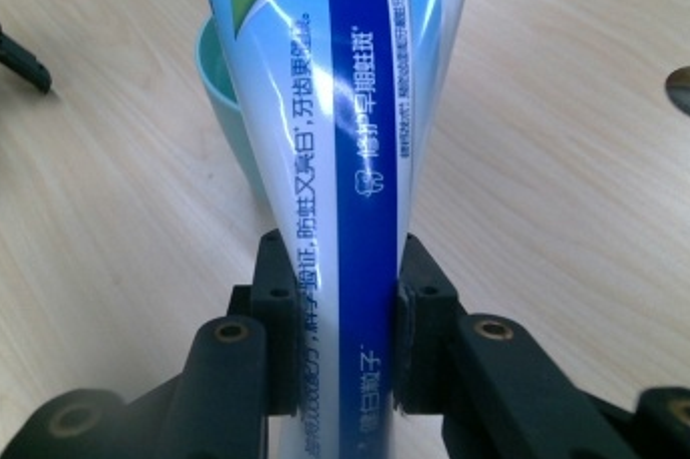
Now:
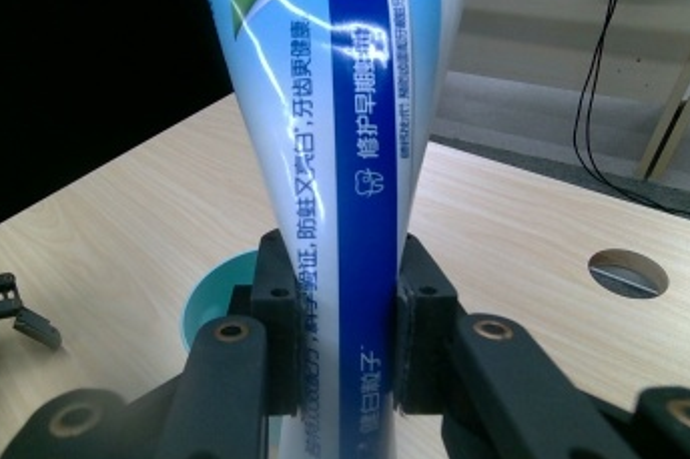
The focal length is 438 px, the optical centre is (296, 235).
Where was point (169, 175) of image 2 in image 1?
out of view
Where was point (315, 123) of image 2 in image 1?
moved
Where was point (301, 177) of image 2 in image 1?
moved
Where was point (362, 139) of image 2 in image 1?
moved
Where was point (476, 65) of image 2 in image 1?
out of view
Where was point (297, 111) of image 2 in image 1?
moved
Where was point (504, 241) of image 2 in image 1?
[573, 41]
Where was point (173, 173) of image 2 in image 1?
out of view
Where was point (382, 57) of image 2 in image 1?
moved
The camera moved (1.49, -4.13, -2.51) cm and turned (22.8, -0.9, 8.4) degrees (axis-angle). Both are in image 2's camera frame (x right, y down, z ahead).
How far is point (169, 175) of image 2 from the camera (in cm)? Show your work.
Same point in image 1: out of view, so can't triangulate
Depth ≈ 52.9 cm
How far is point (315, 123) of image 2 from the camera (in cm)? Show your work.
Same point in image 1: it moved, so can't triangulate
Depth ≈ 7.7 cm
